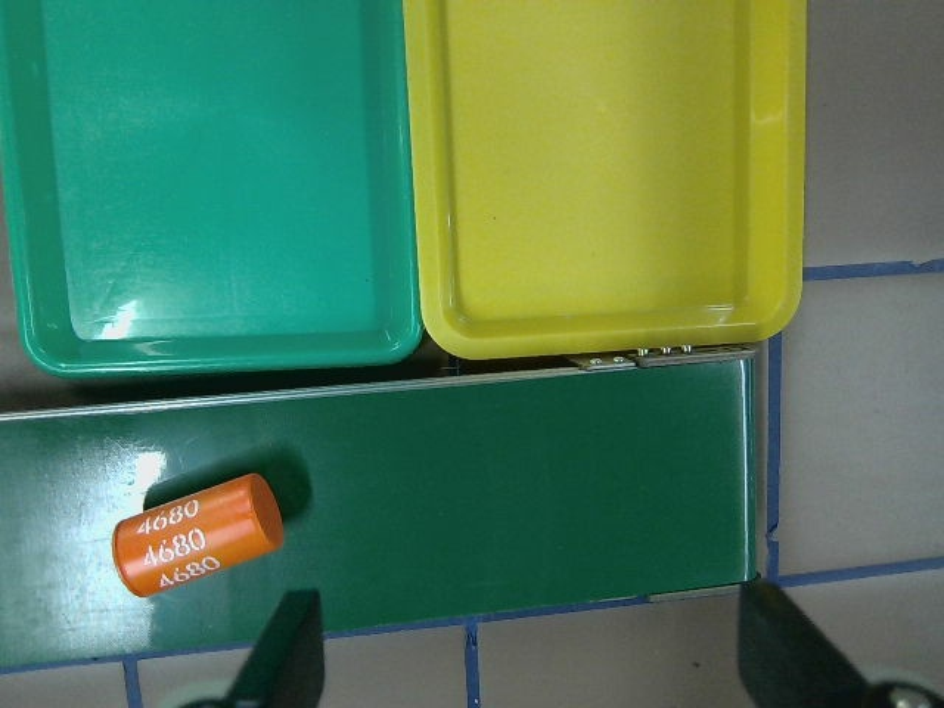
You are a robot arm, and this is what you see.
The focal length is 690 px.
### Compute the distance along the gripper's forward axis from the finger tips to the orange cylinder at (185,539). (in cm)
21.9cm

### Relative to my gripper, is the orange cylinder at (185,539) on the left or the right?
left

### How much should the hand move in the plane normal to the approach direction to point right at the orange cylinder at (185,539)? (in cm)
left: 17.6cm, down: 7.1cm

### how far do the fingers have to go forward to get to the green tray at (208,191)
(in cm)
30.2cm

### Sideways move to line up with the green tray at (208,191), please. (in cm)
left: 18.6cm

